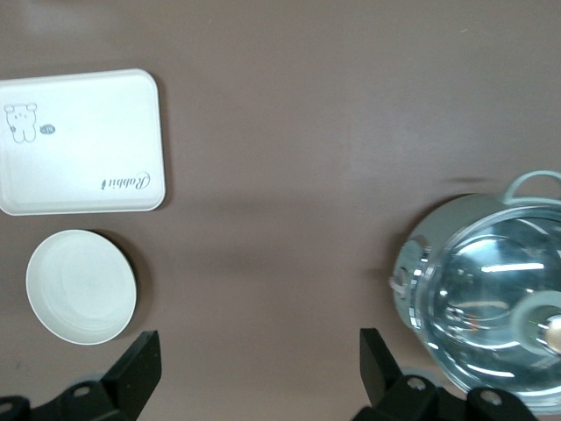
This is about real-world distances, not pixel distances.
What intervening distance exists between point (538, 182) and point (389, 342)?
12.51 inches

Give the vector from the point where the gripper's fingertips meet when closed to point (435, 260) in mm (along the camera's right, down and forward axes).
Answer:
(186, -4, 224)

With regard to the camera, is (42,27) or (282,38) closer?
(282,38)

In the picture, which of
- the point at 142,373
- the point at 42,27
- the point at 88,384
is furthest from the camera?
the point at 42,27

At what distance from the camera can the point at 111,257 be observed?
0.57 meters

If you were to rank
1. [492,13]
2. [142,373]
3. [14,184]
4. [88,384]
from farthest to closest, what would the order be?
[14,184]
[492,13]
[142,373]
[88,384]

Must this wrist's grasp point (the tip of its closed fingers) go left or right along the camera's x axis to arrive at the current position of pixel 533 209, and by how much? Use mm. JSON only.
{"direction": "right", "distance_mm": 283}

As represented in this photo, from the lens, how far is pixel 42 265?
22.99 inches

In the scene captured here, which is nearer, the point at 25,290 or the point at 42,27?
the point at 42,27

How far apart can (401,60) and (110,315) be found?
620 millimetres

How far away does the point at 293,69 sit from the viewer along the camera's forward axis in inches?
19.71

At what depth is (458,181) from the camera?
0.49 meters

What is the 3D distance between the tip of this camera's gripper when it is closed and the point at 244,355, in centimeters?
44.1

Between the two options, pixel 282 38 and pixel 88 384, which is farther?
pixel 282 38

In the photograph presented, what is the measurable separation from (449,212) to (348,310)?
21.4 cm

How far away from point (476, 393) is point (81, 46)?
662 millimetres

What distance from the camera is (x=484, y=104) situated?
0.47 metres

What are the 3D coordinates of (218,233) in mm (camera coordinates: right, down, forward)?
(-103, 35, 545)

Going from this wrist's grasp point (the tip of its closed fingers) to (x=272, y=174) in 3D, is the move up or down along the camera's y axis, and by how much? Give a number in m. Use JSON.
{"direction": "up", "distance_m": 0.116}

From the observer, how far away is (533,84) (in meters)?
0.46

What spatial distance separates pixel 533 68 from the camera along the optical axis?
1.509ft

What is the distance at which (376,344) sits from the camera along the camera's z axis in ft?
0.42

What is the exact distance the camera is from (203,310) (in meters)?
0.56

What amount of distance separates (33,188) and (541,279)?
0.79 meters

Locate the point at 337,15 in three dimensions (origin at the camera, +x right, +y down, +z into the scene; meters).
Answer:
(0.079, -0.283, 0.484)

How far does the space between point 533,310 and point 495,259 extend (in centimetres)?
13.3

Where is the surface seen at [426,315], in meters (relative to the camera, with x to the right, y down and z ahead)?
(0.170, 0.123, 0.400)
